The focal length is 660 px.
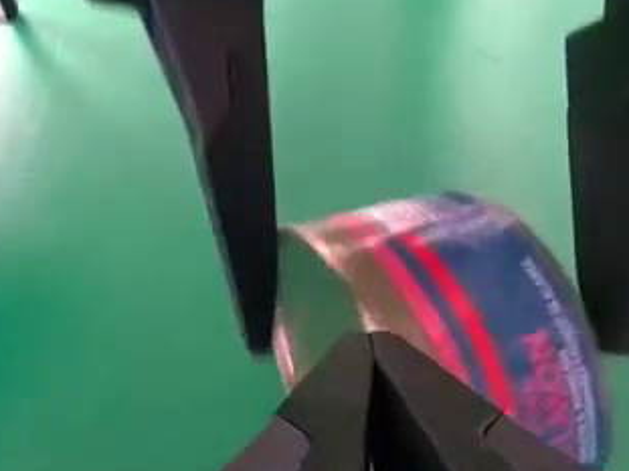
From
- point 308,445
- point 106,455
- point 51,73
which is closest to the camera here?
point 308,445

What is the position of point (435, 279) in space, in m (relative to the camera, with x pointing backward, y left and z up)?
(-0.117, -0.022, -0.008)

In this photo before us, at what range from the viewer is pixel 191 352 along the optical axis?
0.214m

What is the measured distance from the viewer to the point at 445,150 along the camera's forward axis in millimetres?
262

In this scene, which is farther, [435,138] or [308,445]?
[435,138]

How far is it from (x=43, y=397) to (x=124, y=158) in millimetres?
107

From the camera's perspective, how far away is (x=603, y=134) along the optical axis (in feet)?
0.432

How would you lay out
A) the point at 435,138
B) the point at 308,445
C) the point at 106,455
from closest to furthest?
the point at 308,445, the point at 106,455, the point at 435,138

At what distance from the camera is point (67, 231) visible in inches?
9.90

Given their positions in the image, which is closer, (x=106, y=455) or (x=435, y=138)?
(x=106, y=455)

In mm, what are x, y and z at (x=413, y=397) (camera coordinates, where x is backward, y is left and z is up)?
(-79, -12, -20)

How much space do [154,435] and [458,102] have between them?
18.0 cm

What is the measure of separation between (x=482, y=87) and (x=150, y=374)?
18.1cm

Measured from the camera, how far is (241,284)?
0.362ft

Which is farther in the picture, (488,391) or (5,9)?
(5,9)

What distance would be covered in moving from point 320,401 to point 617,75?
9.5 cm

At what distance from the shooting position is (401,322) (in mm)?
111

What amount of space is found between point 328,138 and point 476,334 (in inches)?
6.66

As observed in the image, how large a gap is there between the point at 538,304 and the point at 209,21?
76 millimetres

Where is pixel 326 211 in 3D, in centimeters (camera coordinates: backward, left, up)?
(-24.7, -0.5, 0.9)

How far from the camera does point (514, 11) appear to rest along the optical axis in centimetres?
31.7

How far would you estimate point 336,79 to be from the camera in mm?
295

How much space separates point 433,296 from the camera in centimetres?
11.5
